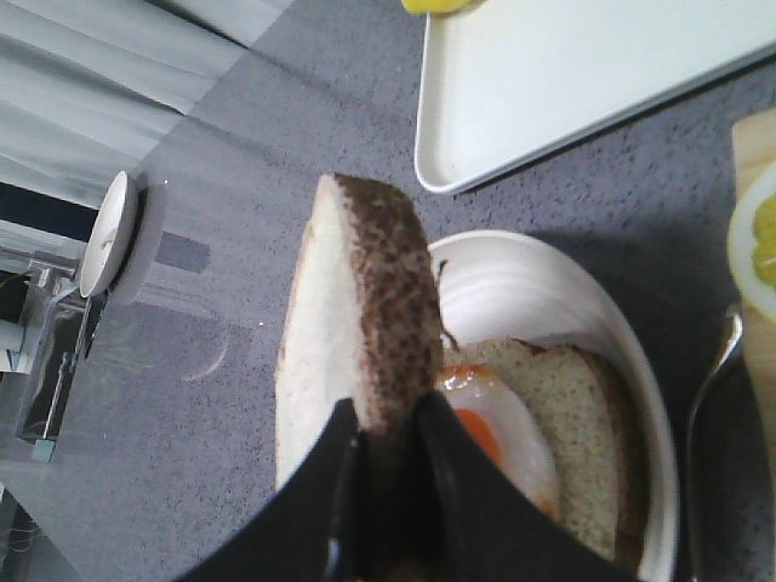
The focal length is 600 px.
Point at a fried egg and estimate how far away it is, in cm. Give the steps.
Position in the image: (494, 415)
Endpoints: (452, 366), (559, 493)
Size in the image = sqrt((559 - 452)**2 + (493 - 366)**2) = 166 px
Physical size ~ 6.1 cm
Depth = focal length * physical size / size in the image = 600 * 6.1 / 166 = 22.0 cm
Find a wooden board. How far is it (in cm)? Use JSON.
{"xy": [753, 132], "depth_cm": 18.5}
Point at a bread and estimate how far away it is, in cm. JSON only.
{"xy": [575, 394], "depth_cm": 19.6}
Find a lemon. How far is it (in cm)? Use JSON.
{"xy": [753, 223], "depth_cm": 17.1}
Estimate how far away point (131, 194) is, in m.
0.930
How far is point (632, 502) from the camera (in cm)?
17.7
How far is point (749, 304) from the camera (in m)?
0.167
